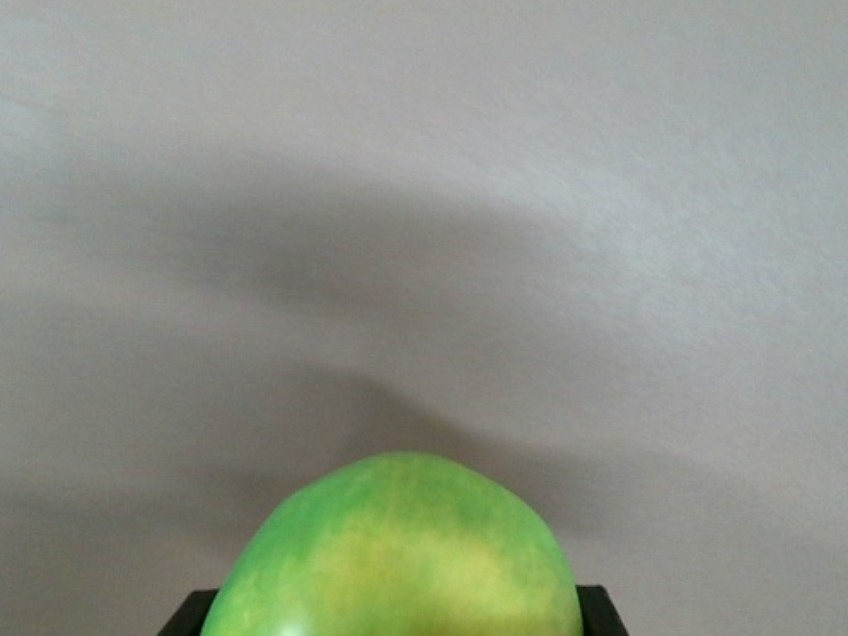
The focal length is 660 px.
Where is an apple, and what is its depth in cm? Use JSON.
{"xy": [394, 623], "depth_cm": 11.4}
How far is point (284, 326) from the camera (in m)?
0.228
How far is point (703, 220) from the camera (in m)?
0.210
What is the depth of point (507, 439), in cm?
22.9
